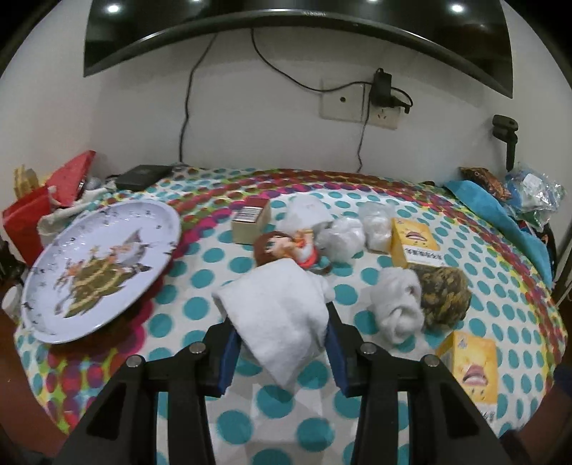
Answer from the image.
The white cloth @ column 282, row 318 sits 4 inches from the camera.
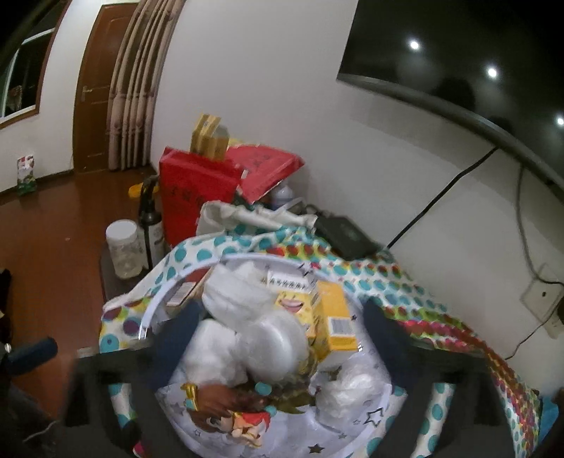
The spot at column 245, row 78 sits 25 inches from the camera.
